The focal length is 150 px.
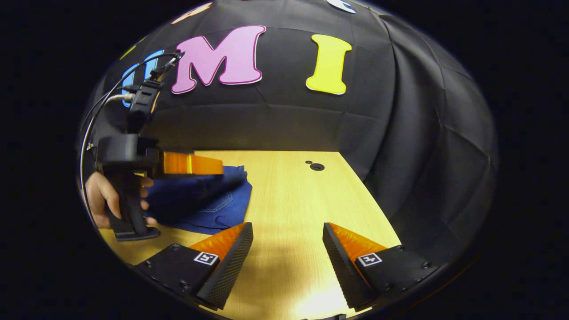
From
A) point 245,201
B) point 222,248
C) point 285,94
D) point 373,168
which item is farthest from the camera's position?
point 373,168

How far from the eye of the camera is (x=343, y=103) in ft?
1.58

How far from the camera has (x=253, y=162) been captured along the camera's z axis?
532 mm

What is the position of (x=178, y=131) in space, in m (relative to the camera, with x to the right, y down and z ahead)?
(-0.484, -0.163, 0.496)

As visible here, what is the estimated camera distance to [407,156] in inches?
17.54

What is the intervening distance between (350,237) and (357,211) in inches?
10.54

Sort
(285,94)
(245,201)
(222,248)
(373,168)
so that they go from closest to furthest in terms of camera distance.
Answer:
(222,248) < (245,201) < (285,94) < (373,168)

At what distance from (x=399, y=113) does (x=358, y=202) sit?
0.51 meters

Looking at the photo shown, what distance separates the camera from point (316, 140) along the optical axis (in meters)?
0.59

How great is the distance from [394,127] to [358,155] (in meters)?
0.25

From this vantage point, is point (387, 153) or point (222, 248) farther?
point (387, 153)

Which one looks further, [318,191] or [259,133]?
[259,133]

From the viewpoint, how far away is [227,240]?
98mm

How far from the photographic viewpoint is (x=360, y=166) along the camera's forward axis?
693mm

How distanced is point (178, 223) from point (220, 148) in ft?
1.38

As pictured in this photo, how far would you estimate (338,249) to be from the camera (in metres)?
0.09

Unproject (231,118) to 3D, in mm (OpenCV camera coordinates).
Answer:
(-206, -197, 496)

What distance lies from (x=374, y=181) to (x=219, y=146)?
78.7 cm

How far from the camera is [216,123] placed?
0.50 meters

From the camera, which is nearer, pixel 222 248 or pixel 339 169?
pixel 222 248

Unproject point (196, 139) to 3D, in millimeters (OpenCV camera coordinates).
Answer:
(-397, -120, 541)

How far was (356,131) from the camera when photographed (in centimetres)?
56.6

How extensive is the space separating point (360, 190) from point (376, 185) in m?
0.32
